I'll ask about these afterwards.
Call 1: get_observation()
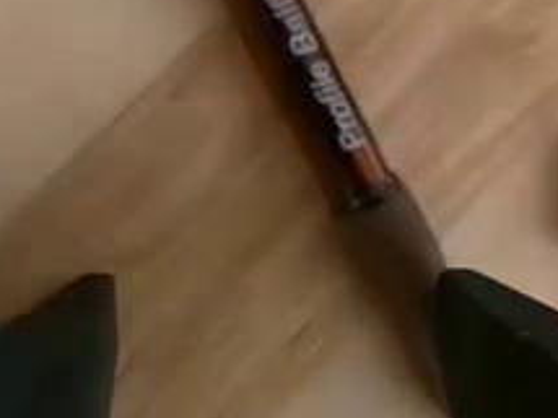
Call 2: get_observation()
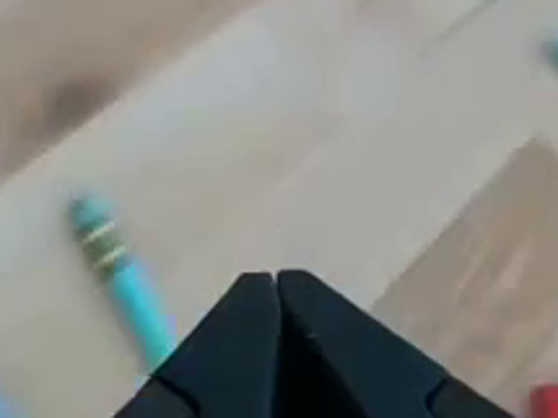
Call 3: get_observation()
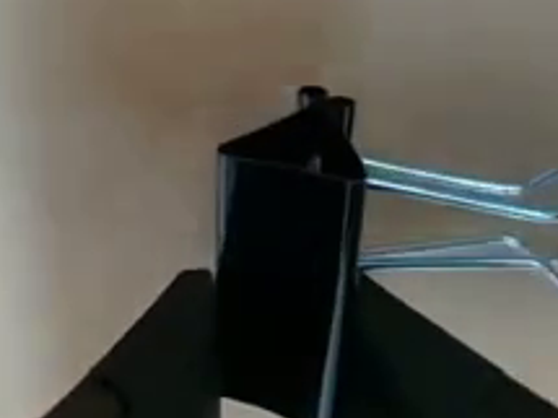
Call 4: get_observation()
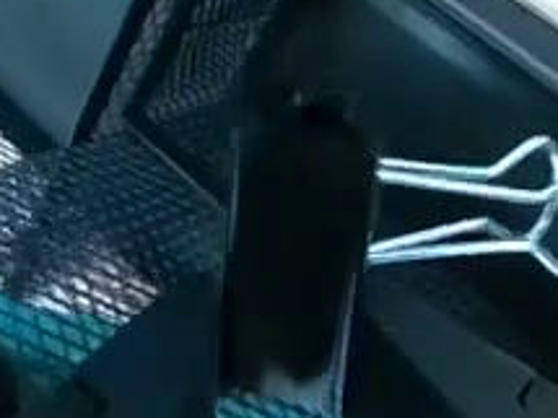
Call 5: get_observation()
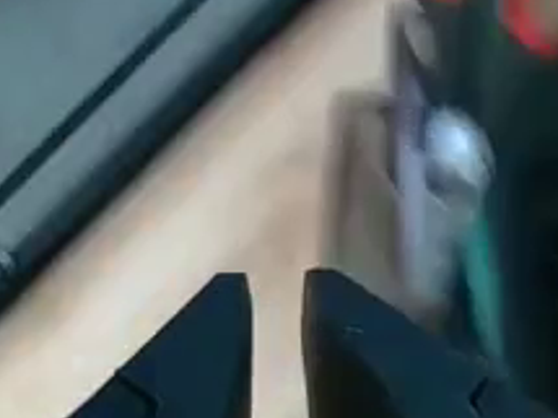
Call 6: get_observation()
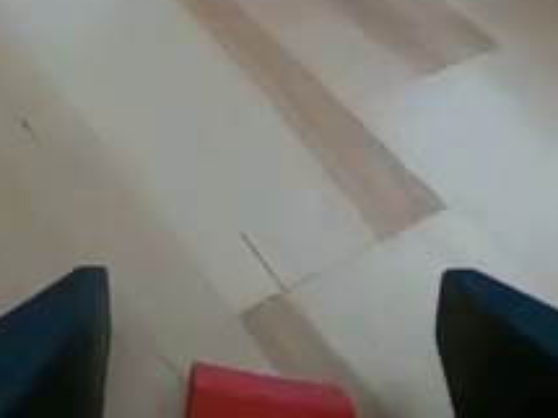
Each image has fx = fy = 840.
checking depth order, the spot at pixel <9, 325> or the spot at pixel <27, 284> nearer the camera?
The spot at pixel <9, 325>.
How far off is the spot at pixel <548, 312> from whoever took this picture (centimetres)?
9.5 centimeters.
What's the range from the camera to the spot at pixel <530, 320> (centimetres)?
9.1 centimeters.
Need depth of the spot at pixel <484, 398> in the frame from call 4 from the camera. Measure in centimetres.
7.2 centimeters.
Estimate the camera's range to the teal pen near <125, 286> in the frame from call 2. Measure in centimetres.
20.8 centimeters.
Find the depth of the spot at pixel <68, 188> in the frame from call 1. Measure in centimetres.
10.4 centimeters.
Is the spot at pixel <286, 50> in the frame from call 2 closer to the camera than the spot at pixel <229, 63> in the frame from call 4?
Nope.
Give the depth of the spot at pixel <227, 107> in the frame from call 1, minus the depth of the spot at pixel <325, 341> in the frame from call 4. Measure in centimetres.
2.4 centimeters.
